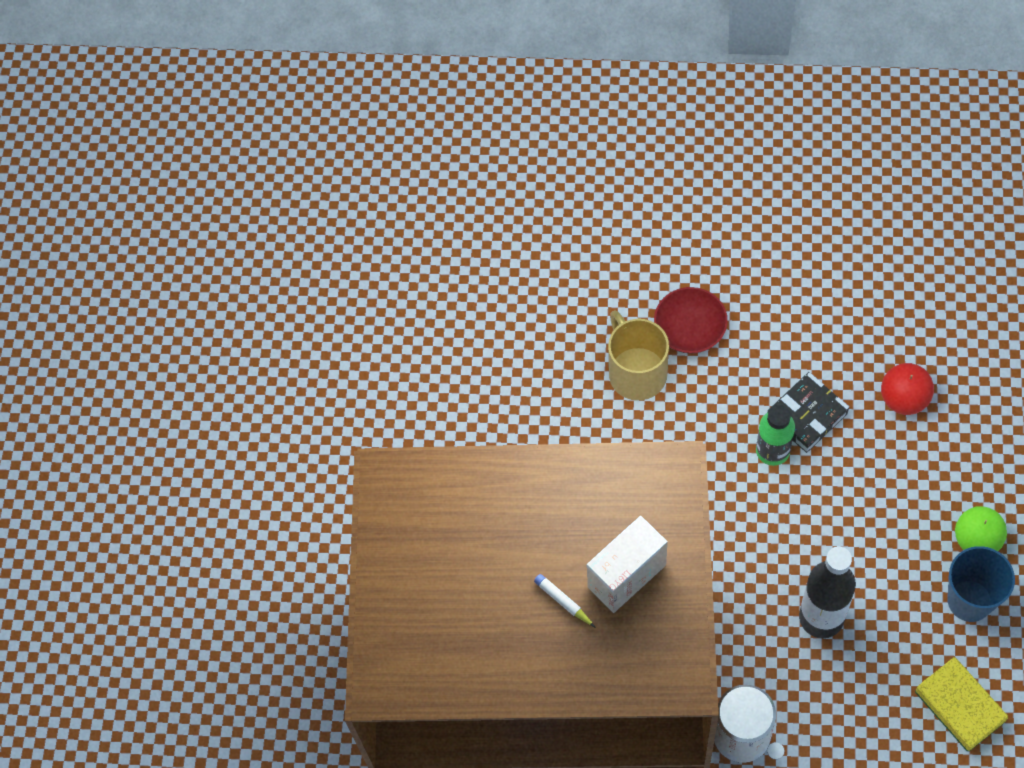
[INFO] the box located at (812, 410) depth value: 2.68 m
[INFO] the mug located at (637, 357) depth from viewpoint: 2.75 m
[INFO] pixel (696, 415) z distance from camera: 2.72 m
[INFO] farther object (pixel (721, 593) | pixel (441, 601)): Pixel (721, 593)
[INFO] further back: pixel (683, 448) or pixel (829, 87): Pixel (829, 87)
